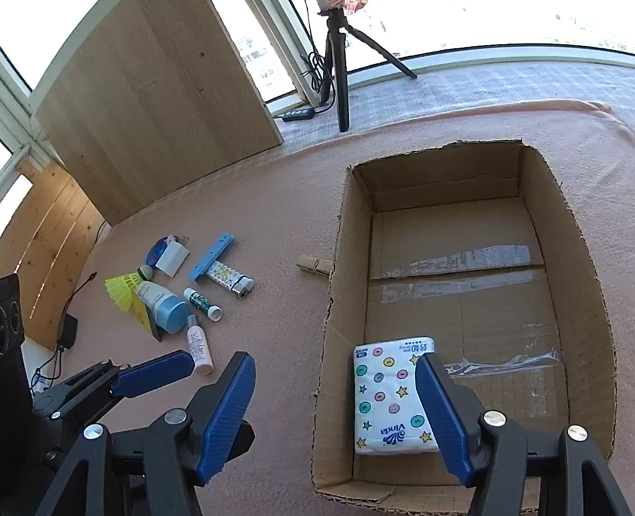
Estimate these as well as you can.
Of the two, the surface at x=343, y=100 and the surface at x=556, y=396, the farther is the surface at x=343, y=100.
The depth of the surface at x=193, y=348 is twenty-eight centimetres.
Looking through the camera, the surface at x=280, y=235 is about thirty-five centimetres away.
